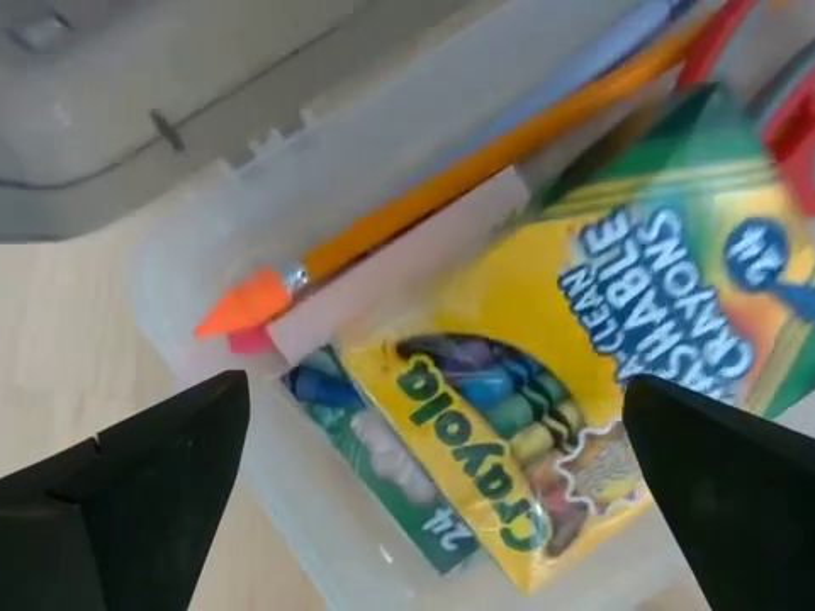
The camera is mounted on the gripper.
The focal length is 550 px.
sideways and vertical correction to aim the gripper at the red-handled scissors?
0.104 meters to the right, 0.057 meters up
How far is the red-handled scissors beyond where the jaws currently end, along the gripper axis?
~0.064 meters
